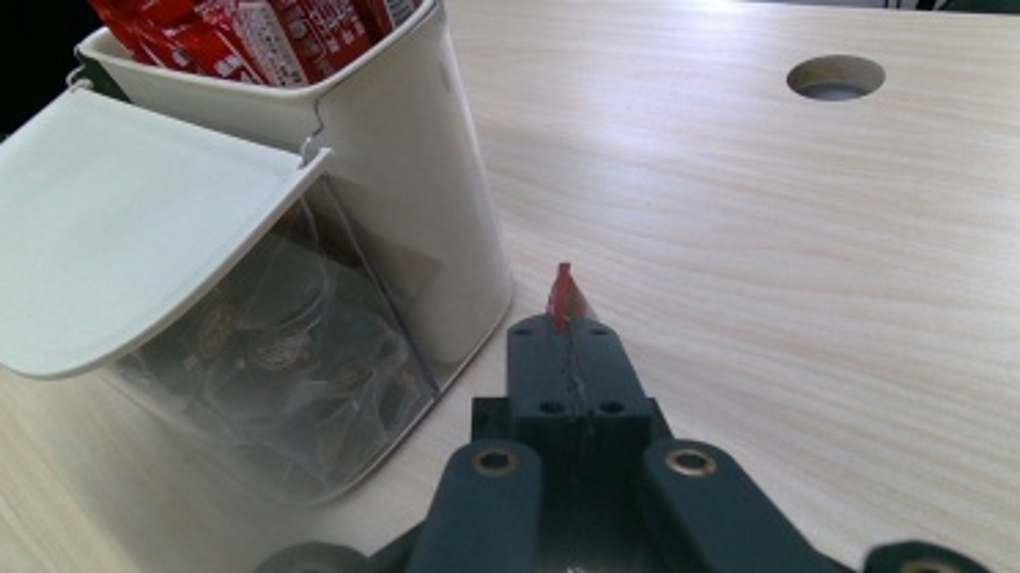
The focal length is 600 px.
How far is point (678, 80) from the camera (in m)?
0.377
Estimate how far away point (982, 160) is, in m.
0.274
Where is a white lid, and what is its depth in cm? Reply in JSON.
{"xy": [111, 212], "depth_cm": 17.9}
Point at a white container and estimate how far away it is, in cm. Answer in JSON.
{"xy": [223, 239], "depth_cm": 15.2}
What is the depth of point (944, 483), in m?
0.188
